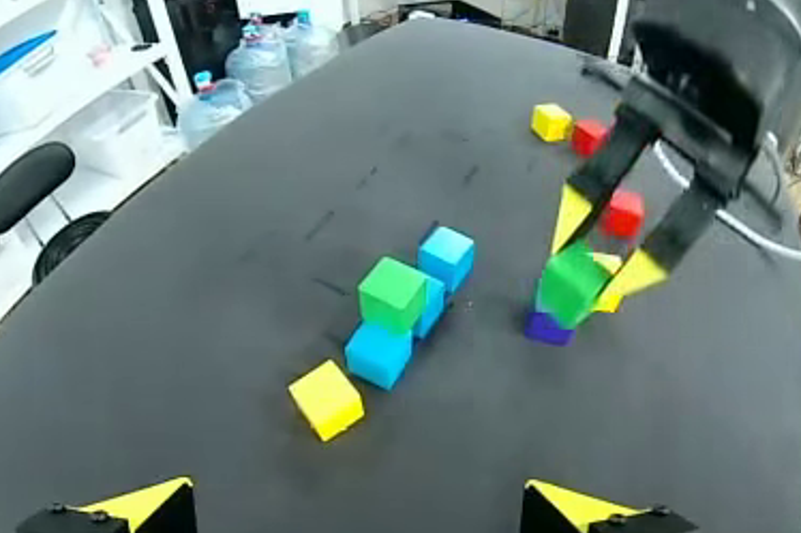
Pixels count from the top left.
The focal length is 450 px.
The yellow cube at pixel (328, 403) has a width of 31 mm.
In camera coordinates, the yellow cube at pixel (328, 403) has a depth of 247 mm.
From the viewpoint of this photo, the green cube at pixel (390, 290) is 252 mm away.
